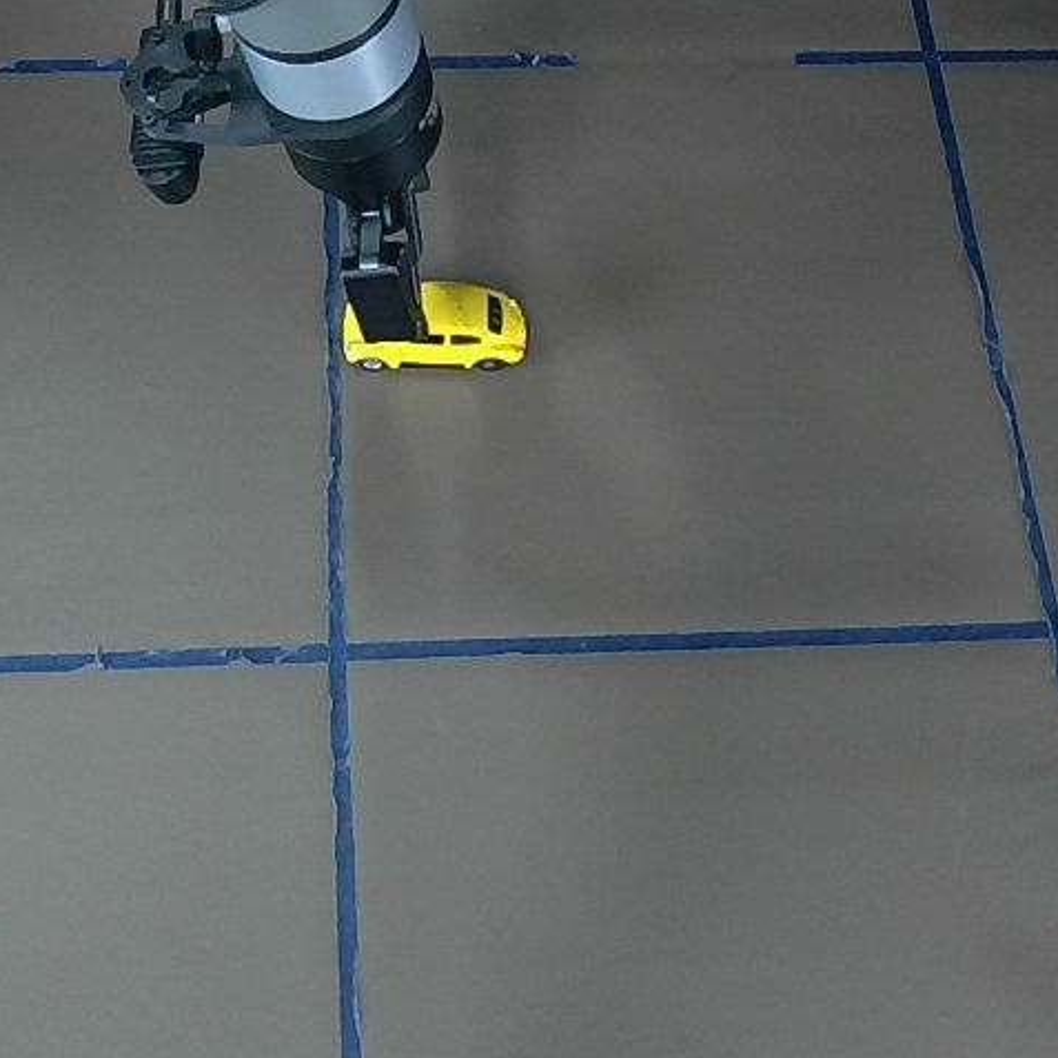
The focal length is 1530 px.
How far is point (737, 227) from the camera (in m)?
0.960
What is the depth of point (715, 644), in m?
0.847
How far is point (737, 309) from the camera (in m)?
0.935
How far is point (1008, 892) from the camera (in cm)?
79.5
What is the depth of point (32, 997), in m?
0.756
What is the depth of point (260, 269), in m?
0.931
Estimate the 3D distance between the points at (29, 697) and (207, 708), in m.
0.094
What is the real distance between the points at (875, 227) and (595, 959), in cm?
48.3
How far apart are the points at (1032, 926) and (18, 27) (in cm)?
80.9
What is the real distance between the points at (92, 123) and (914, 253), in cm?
52.4
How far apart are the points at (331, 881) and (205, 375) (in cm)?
30.1
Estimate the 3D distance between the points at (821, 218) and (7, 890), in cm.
61.9
